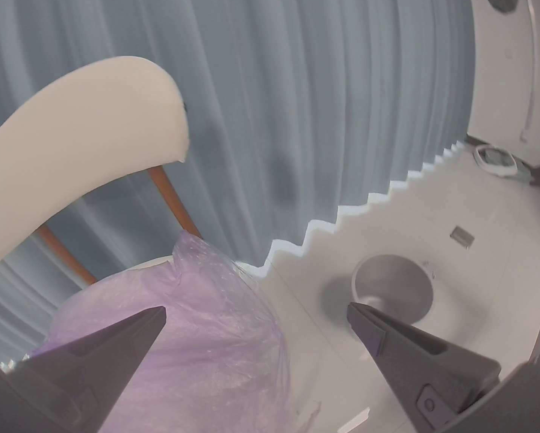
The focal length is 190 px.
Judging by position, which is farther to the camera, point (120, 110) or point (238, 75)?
point (238, 75)

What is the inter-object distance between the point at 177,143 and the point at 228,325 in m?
0.245

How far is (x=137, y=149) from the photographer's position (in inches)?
8.99

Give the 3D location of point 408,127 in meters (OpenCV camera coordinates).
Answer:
(0.711, -0.443, 0.825)

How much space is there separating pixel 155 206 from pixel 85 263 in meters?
0.289

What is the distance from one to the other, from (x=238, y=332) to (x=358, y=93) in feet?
2.626

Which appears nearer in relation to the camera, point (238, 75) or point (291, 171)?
point (238, 75)

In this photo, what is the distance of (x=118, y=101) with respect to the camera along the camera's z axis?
179 mm

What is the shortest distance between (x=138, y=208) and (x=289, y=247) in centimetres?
61.4

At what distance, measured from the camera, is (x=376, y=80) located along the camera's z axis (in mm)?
571

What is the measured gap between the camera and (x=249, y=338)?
0.683ft

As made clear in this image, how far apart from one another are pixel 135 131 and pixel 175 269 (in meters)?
0.212

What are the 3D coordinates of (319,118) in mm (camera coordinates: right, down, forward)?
(169, -325, 603)

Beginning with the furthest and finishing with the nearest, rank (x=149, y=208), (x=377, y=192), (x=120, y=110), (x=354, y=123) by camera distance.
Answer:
(x=377, y=192) > (x=354, y=123) > (x=149, y=208) > (x=120, y=110)

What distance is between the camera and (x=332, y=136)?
630 mm

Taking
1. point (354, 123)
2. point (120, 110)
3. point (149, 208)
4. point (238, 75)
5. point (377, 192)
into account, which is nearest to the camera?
point (120, 110)

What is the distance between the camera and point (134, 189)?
46.5 cm

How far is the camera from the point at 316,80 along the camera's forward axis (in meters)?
0.528

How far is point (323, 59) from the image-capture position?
48.0 centimetres

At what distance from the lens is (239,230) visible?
2.093 ft

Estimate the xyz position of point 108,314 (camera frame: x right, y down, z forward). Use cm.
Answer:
(-22.9, 14.4, 20.7)

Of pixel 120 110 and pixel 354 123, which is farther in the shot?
pixel 354 123

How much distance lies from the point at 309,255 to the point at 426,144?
98.8 cm
